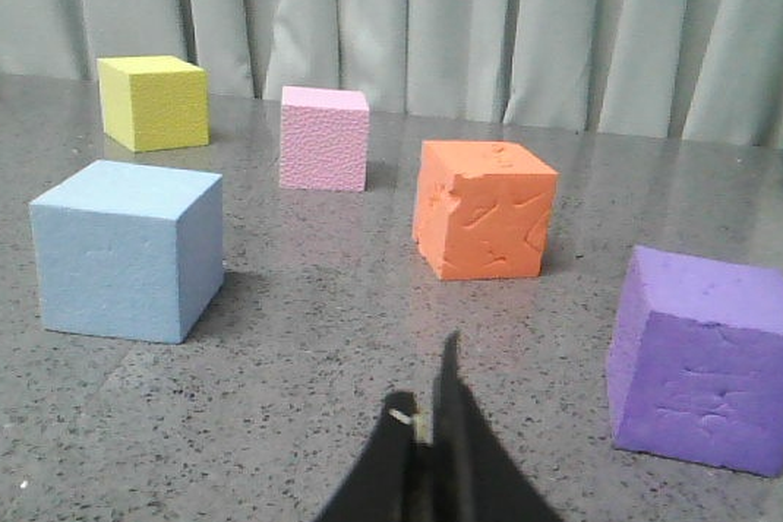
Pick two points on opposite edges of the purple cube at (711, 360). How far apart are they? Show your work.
True size ≈ 8.0 cm
Opposite edges: (693, 461), (730, 263)
Apparent size = √((730 − 693)² + (461 − 263)²) = 201 px
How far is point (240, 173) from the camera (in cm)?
52.8
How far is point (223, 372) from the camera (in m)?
0.295
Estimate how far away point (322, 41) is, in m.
0.736
